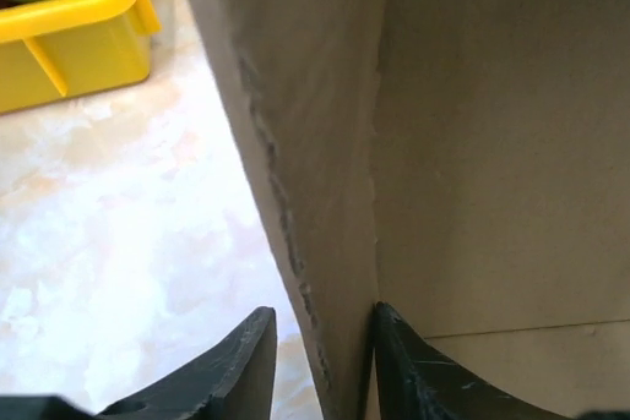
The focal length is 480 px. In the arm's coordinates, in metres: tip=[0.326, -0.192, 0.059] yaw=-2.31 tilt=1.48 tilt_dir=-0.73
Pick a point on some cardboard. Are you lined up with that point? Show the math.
Cardboard: pixel (470, 138)
Where the gripper would land if it went straight down: (336, 370)
Offset right in the image ≈ 0.042 m
Offset up in the image ≈ 0.022 m
Image right, in the arm's axes = (cos(yaw), sin(yaw)) = (cos(-2.31), sin(-2.31)) = (-0.674, -0.739)
Image up, in the arm's axes = (-sin(yaw), cos(yaw)) = (0.739, -0.674)
Move = offset right × image right + offset up × image up = 0.042 × (-0.674, -0.739) + 0.022 × (0.739, -0.674) = (-0.012, -0.046) m
Target = tip + move = (0.326, -0.192) + (-0.012, -0.046) = (0.314, -0.238) m
Length of the move = √((-0.012)² + (-0.046)²) = 0.048 m
Lined up (within 0.02 m)? 0.048 ≥ 0.02, so no
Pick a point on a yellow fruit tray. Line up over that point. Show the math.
Yellow fruit tray: pixel (72, 45)
Where the gripper would land if it went straight down: (336, 370)
Offset right in the image ≈ -0.141 m
Offset up in the image ≈ 0.176 m
Image right, in the arm's axes = (cos(yaw), sin(yaw)) = (cos(-2.31), sin(-2.31)) = (-0.674, -0.739)
Image up, in the arm's axes = (-sin(yaw), cos(yaw)) = (0.739, -0.674)
Move = offset right × image right + offset up × image up = -0.141 × (-0.674, -0.739) + 0.176 × (0.739, -0.674) = (0.225, -0.014) m
Target = tip + move = (0.326, -0.192) + (0.225, -0.014) = (0.551, -0.206) m
Length of the move = √(0.225² + (-0.014)²) = 0.225 m
Already lined up (within 0.02 m)? 0.225 ≥ 0.02, so no
